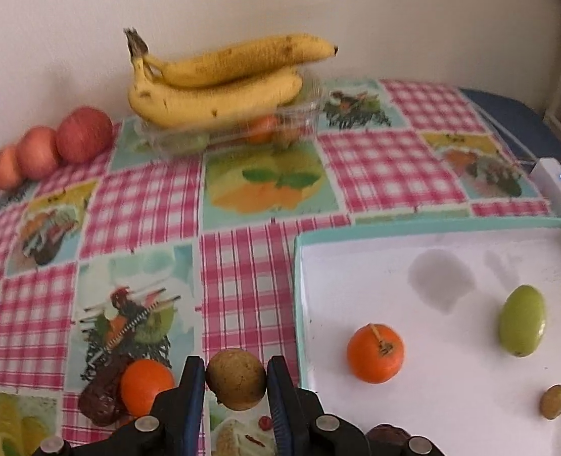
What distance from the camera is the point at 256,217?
250mm

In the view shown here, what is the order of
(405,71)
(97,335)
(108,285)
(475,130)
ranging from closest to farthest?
(97,335) < (108,285) < (475,130) < (405,71)

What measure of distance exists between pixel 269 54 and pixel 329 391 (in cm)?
29.0

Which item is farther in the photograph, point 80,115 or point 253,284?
point 80,115

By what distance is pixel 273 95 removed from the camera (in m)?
0.273

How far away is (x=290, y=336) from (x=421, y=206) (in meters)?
0.156

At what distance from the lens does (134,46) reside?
25.1cm

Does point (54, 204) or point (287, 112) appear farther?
point (54, 204)

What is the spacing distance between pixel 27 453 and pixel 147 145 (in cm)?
35.6

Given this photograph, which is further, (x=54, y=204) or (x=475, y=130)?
(x=475, y=130)

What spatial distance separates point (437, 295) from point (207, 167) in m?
0.236

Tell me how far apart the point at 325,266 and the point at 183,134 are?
169 mm

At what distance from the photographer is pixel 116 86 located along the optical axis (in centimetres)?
35.9

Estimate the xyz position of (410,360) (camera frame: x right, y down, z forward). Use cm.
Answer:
(8.8, 8.1, 17.7)

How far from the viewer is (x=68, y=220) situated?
276 millimetres

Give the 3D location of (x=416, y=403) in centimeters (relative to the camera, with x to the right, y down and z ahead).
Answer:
(9.1, 10.4, 16.0)

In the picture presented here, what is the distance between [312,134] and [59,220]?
29.0cm

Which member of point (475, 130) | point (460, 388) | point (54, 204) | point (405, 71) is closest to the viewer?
point (460, 388)

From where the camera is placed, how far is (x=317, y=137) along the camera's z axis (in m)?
0.321

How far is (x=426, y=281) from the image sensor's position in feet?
0.687

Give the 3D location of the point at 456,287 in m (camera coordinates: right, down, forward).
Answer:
(0.135, 0.038, 0.205)

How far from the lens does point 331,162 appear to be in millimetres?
289

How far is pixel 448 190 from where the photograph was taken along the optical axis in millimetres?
258
